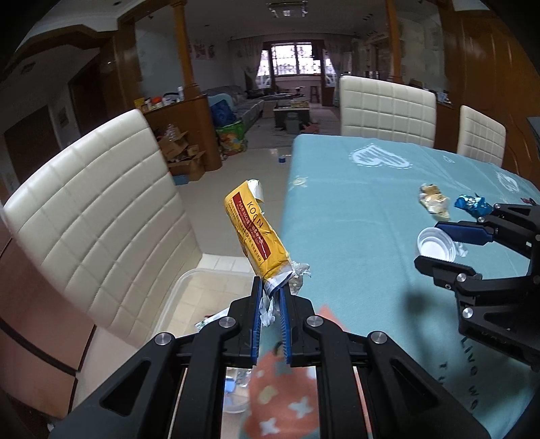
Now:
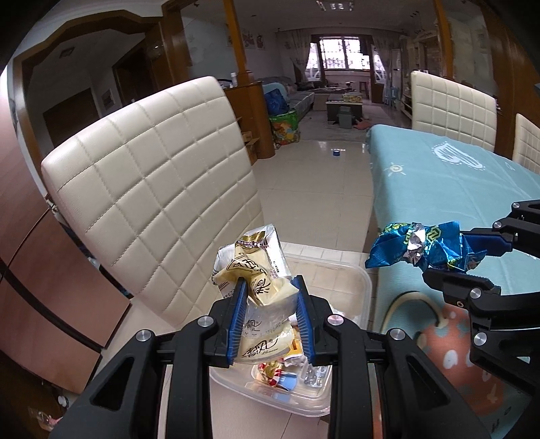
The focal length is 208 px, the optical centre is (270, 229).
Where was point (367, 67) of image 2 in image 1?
[318, 71]
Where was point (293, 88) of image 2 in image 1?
[243, 96]
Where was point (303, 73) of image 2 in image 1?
[253, 81]
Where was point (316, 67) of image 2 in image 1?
[267, 73]
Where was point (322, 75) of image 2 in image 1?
[272, 82]
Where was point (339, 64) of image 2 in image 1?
[291, 69]
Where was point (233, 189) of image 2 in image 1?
[159, 213]
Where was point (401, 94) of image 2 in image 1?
hidden
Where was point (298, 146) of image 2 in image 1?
[245, 156]
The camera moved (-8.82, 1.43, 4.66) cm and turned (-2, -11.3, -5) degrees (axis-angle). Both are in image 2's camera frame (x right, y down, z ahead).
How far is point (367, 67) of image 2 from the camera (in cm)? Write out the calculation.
In image 1: (318, 71)
Lens distortion: too large to triangulate
Estimated depth ≈ 372.9 cm
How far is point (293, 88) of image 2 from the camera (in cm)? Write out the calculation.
In image 1: (243, 96)
Lens distortion: too large to triangulate
Estimated depth ≈ 429.4 cm
